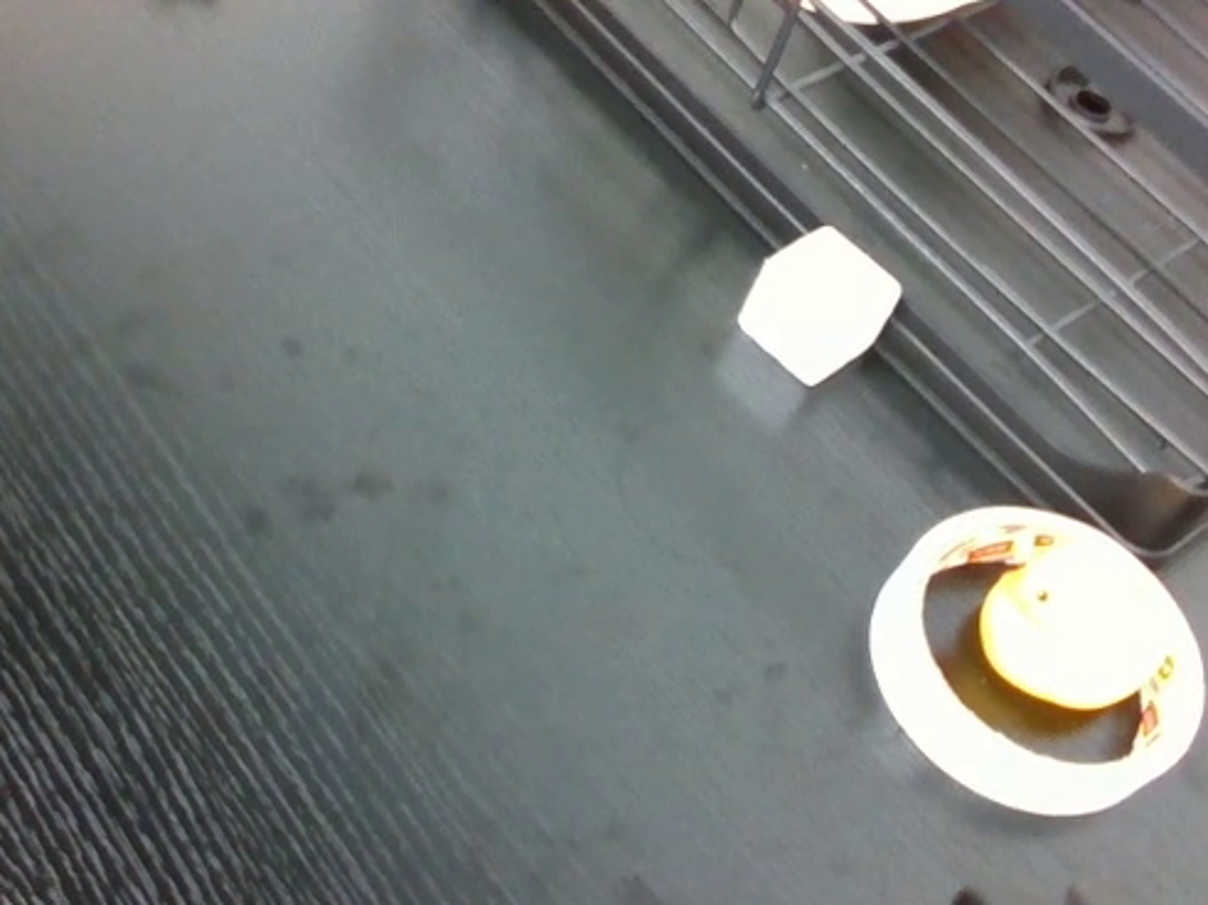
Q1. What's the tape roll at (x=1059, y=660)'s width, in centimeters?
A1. 9.1

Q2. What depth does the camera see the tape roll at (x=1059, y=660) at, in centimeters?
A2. 43.1

